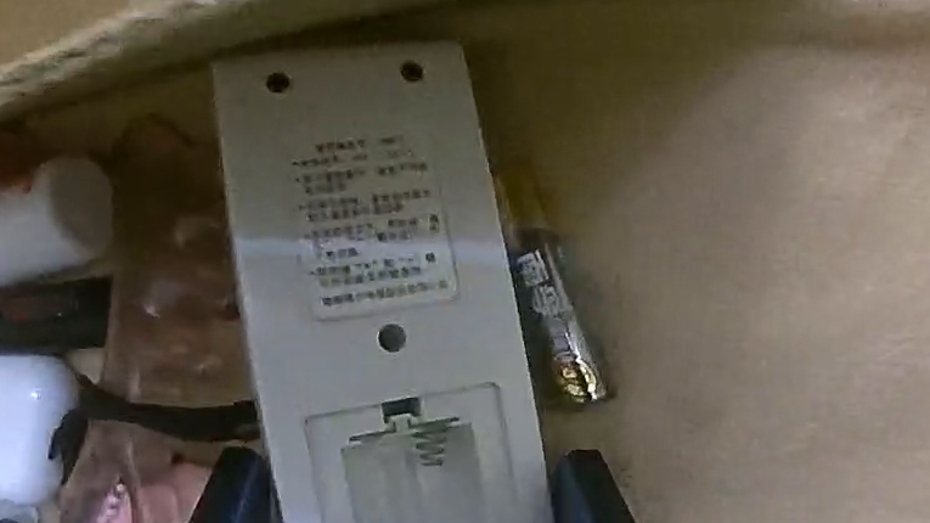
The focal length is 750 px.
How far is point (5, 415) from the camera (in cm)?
15.2
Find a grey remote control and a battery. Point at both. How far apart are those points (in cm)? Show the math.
Grey remote control: at (394, 361), depth ≈ 9.9 cm
Battery: at (557, 313), depth ≈ 10.2 cm
Difference across the image ≈ 2.3 cm
Depth difference = 10.2 - 9.9 = 0.3 cm
Straight-line distance = √(difference across the image² + depth difference²) = √(2.3² + 0.3²) = 2.3 cm
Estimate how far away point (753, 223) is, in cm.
8.8
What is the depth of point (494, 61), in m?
0.104
